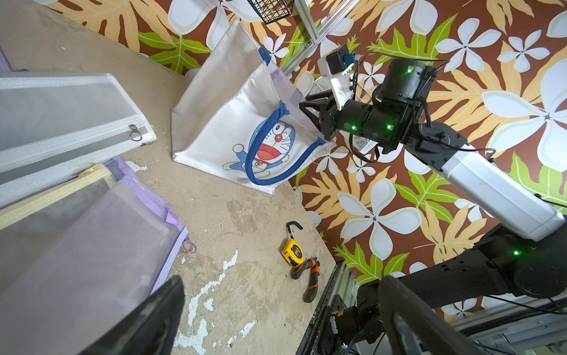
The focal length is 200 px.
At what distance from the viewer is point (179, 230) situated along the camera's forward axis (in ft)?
0.99

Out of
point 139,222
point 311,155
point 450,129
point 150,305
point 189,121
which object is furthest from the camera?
point 311,155

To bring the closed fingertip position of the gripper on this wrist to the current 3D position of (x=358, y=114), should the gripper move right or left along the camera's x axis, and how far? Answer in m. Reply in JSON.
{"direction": "right", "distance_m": 0.138}

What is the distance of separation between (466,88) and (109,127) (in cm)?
86.8

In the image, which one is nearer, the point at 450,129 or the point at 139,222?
the point at 139,222

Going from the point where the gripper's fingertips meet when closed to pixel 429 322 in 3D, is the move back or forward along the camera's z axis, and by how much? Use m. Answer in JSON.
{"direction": "back", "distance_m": 0.029}

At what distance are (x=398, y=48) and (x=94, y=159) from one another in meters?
0.85

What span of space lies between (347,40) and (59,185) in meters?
0.87

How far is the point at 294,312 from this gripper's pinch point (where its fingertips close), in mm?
377

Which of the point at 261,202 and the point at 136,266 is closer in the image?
the point at 136,266

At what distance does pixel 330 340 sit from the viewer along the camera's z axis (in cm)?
42.6

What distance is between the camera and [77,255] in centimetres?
20.4

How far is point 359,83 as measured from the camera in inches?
28.45

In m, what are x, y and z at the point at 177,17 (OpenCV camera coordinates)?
(-0.257, -0.364, 0.487)

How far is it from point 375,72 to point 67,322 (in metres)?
0.88

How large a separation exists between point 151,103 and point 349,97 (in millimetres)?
407

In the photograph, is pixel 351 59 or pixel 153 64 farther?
pixel 153 64

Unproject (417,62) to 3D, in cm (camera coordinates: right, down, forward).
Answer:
(20.7, -16.2, 30.3)

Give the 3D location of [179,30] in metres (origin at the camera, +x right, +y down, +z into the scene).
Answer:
(-0.266, -0.349, 0.513)

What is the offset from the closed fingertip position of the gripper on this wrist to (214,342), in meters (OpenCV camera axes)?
(-0.088, 0.154, 0.164)

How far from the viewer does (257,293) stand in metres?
0.36

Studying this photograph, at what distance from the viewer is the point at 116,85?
30.2 cm

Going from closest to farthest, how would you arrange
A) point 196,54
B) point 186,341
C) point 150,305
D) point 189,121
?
point 150,305 < point 186,341 < point 189,121 < point 196,54

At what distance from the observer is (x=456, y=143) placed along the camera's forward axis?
0.31m

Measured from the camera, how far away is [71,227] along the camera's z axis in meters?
0.21

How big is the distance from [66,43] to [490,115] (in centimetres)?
99.3

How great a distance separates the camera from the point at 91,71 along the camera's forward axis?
346mm
